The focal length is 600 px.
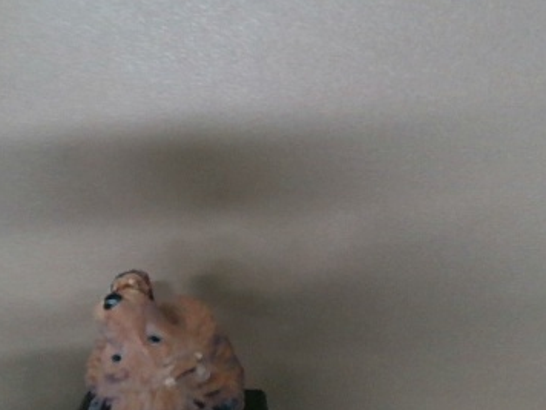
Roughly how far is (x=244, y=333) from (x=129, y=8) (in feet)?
0.362

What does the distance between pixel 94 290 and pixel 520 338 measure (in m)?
0.145

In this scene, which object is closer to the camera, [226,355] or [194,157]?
[226,355]

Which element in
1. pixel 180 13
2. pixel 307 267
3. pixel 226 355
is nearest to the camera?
pixel 226 355

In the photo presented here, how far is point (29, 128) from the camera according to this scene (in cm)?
17.8

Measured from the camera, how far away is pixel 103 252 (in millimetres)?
188

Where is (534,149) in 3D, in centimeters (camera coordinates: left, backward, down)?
(-8.3, -19.9, -1.8)

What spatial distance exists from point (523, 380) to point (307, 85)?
0.127 m

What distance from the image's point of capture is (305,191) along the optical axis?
0.632ft

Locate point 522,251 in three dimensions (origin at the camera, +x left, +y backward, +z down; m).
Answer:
(-0.082, -0.206, 0.015)

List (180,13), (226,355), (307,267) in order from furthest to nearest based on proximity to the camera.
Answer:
(307,267) → (180,13) → (226,355)

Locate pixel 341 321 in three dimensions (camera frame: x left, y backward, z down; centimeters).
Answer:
(-2.2, -20.3, 3.9)

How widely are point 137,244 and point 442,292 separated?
0.337 ft

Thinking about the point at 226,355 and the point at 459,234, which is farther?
the point at 459,234

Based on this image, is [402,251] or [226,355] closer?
[226,355]

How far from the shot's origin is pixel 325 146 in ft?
0.626

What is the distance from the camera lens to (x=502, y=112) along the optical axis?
0.195 meters

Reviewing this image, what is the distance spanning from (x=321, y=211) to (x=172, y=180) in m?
0.049

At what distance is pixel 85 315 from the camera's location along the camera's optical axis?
0.192m

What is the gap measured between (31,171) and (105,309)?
0.086 metres

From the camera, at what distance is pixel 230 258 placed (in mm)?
194

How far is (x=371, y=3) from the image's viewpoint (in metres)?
0.184

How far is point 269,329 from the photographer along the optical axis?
0.200m
